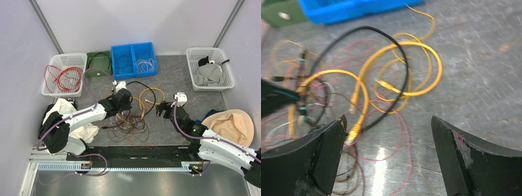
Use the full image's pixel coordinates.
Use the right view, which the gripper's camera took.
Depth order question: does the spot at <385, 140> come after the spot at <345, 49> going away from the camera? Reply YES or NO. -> NO
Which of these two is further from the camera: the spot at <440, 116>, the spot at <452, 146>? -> the spot at <440, 116>
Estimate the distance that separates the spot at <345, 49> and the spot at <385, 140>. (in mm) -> roughly 251 mm
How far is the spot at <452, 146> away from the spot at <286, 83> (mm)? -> roughly 451 mm
